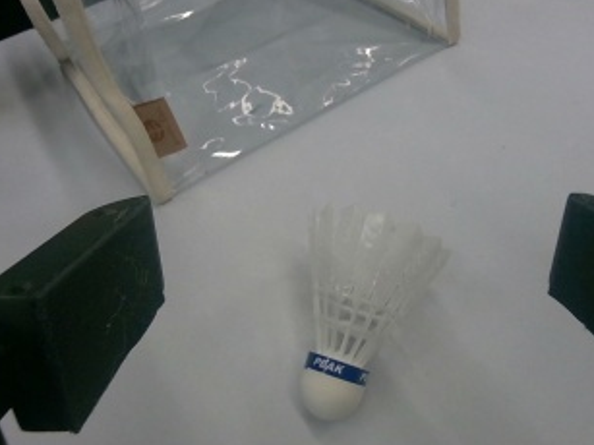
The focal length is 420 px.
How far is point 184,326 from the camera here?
0.208 meters

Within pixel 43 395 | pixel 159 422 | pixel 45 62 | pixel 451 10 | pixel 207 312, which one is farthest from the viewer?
pixel 45 62

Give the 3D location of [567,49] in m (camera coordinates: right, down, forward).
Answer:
(0.197, -0.126, 0.290)

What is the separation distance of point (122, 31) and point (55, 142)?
151 mm

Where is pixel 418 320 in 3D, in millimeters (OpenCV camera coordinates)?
(57, 45, 192)

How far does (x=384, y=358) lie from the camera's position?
0.184 m

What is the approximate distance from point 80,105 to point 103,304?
11.92 inches

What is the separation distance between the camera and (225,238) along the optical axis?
23.5cm

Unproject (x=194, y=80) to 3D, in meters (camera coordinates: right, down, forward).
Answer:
(-0.078, -0.109, 0.328)

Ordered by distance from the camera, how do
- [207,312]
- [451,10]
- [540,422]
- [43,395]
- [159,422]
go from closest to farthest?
[43,395] < [540,422] < [159,422] < [207,312] < [451,10]

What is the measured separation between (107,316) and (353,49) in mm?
299

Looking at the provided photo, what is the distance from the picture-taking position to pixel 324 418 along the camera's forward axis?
0.527 ft

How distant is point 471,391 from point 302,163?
15.6cm

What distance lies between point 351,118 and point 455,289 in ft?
0.441

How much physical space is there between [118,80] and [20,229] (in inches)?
4.25

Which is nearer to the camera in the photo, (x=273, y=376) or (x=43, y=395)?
(x=43, y=395)

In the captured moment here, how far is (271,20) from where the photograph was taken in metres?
0.363

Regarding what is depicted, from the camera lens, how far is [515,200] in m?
0.222

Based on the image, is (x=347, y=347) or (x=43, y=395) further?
(x=347, y=347)

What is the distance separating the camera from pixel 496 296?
0.192 metres

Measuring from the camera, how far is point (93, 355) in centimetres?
7.2

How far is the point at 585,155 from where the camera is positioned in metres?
0.232

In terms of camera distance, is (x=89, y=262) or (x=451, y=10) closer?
(x=89, y=262)
